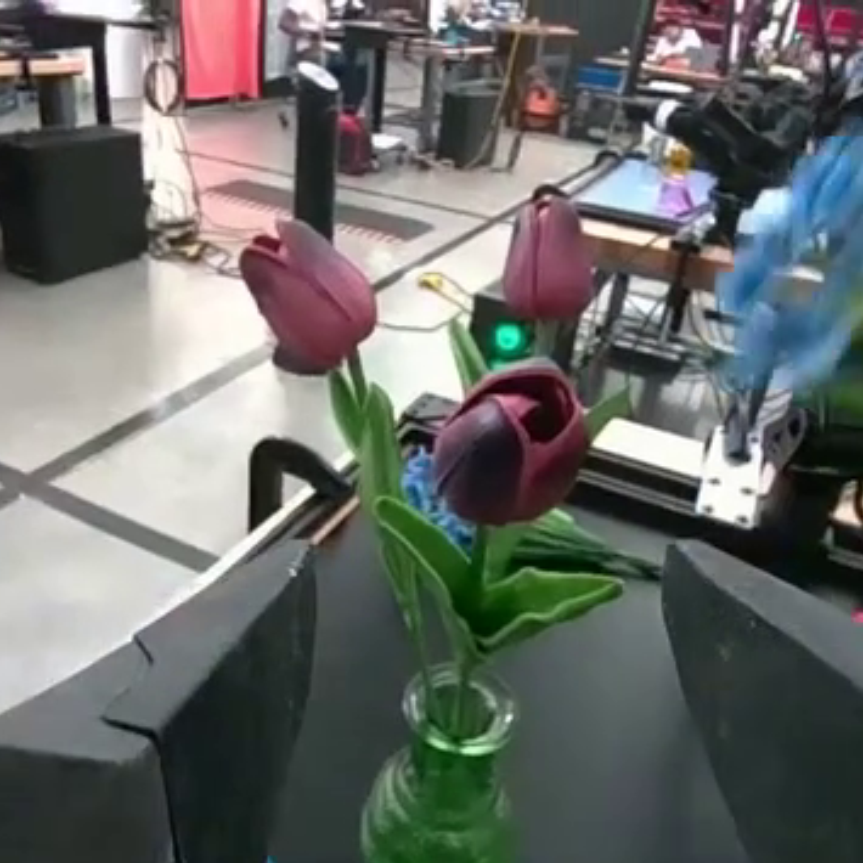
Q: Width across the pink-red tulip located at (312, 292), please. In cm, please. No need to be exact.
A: 4 cm
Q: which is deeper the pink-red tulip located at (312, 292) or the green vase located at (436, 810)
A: The green vase
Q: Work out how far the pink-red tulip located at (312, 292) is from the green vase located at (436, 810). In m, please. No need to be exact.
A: 0.24 m
